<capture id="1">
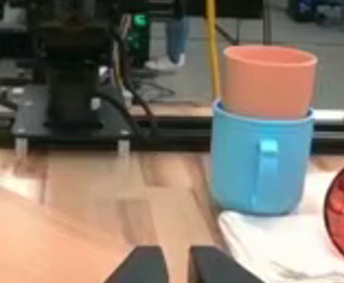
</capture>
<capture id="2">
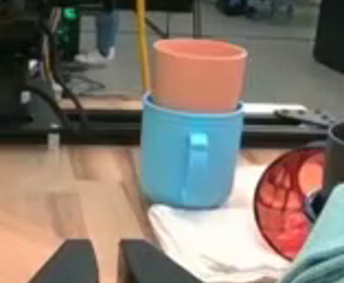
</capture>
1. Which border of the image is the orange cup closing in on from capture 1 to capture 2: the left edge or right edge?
Left edge
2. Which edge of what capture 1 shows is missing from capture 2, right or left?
Left
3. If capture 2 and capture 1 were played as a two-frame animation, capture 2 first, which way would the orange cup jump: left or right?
Right
